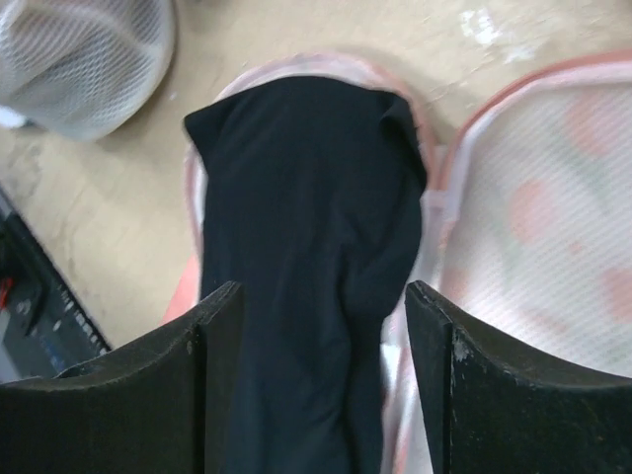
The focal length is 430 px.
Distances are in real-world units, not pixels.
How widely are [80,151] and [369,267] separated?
35.5 cm

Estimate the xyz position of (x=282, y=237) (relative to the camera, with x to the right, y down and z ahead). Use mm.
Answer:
(-18, 0, 235)

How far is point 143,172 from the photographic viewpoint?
1.214ft

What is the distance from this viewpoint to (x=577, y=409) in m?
0.046

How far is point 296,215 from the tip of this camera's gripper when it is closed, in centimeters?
8.8

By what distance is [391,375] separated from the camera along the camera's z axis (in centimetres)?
22.0

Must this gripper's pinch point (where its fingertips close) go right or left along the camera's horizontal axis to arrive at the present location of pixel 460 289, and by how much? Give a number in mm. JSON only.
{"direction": "right", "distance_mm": 71}

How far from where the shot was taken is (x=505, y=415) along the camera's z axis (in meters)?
0.064

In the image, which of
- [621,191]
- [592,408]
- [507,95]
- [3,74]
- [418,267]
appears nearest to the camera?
[592,408]

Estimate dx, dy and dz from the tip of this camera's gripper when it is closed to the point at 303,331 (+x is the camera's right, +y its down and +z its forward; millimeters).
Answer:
(-9, 32, 76)

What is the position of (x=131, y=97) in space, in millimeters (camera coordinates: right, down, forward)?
(-144, -109, 337)

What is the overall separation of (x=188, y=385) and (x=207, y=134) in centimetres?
19.8

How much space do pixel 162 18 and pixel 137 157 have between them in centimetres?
11.5

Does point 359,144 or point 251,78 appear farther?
point 251,78

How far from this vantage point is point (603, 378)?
0.065 meters

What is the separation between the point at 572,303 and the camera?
18.8cm

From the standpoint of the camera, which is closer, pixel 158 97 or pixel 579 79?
pixel 579 79

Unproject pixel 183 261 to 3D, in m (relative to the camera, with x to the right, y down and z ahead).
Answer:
(-0.105, 0.019, 0.339)

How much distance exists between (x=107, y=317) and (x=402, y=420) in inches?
11.77

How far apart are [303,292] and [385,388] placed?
6.6 centimetres

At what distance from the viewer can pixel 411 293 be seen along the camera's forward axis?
0.136 meters

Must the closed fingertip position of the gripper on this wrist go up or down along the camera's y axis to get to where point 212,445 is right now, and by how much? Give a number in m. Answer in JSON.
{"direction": "down", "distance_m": 0.034}

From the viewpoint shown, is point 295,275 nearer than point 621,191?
No

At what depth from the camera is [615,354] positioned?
0.178 m

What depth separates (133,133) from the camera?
1.246 feet

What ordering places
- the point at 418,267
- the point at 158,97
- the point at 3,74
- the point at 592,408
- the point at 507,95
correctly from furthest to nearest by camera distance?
1. the point at 158,97
2. the point at 3,74
3. the point at 418,267
4. the point at 507,95
5. the point at 592,408

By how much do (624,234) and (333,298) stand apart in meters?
0.135
